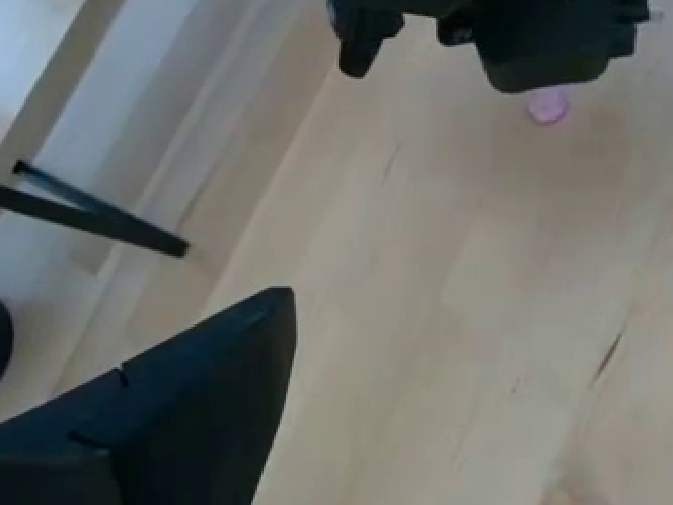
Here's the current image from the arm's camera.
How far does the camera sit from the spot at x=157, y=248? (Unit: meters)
~0.438 meters
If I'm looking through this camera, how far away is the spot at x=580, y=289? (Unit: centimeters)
~33.8 centimeters
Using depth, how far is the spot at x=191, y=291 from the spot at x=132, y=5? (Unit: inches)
~10.0 inches
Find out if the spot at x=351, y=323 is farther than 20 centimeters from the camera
yes
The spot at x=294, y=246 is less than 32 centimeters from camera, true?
no
